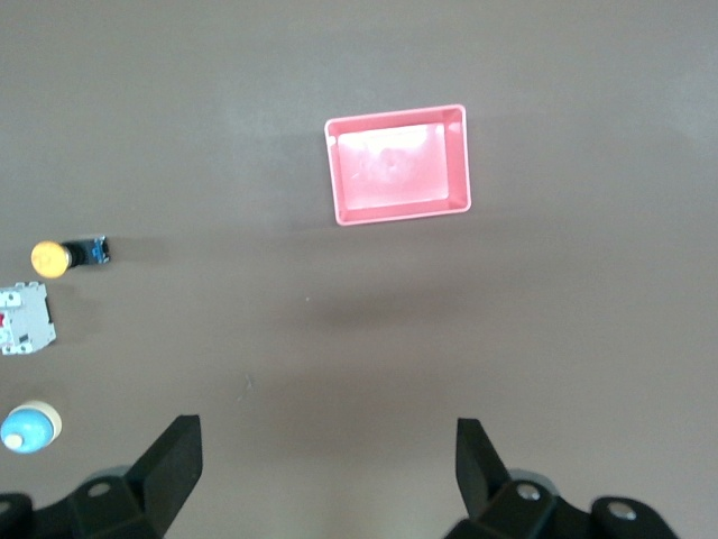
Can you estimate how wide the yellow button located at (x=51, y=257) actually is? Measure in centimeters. Around 4.1 centimeters, I'd say.
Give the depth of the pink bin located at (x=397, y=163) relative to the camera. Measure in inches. The depth is 20.3 inches.
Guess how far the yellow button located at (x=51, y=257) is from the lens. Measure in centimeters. Close to 45.3 centimeters.
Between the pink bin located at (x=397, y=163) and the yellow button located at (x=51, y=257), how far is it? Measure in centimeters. roughly 39.2 centimeters
